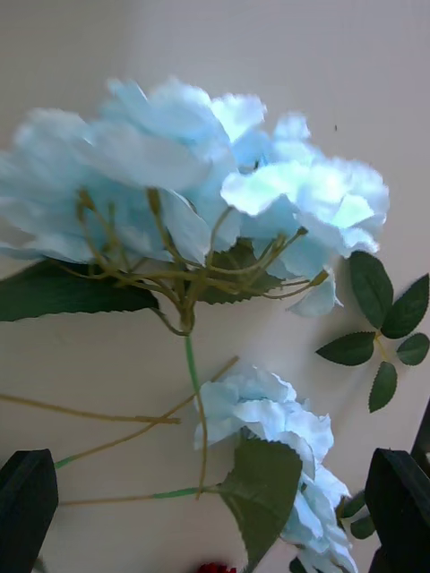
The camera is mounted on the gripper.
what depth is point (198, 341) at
Its depth is about 259 millimetres.
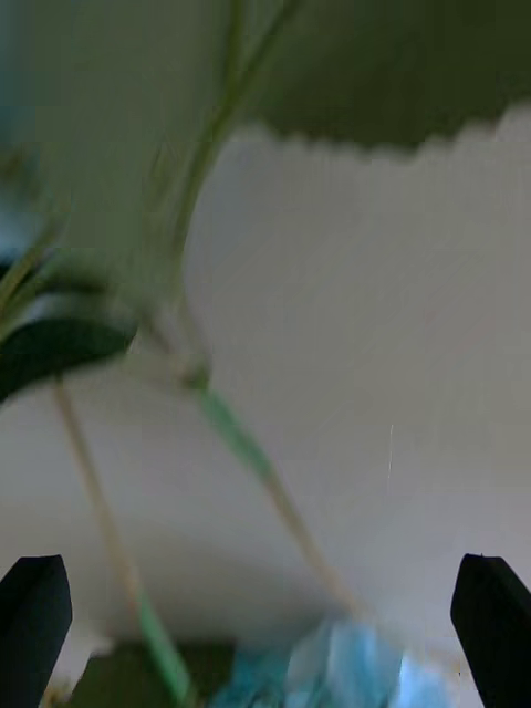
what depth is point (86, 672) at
Its depth is about 234 millimetres.
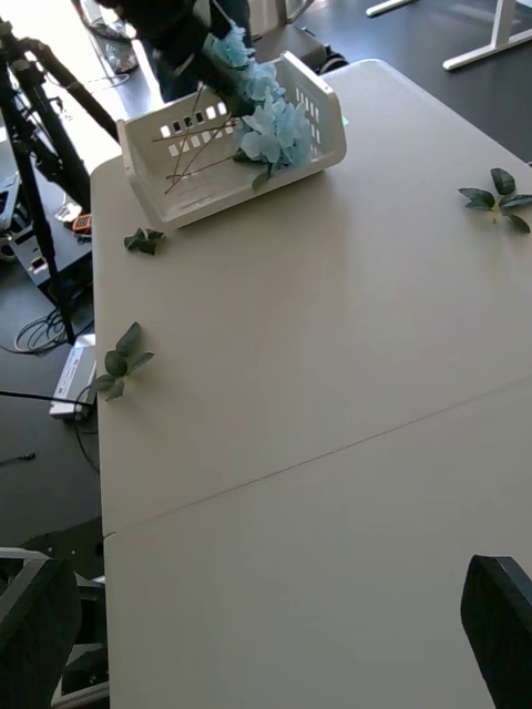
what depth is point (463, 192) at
Its depth is about 657 millimetres.
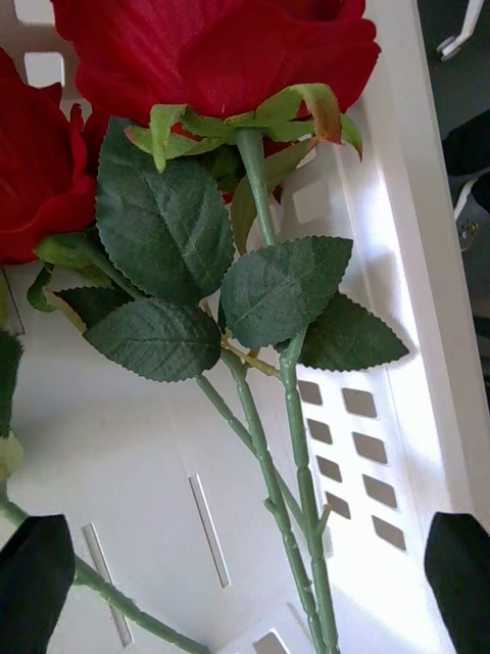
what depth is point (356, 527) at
Its depth is about 235 millimetres.
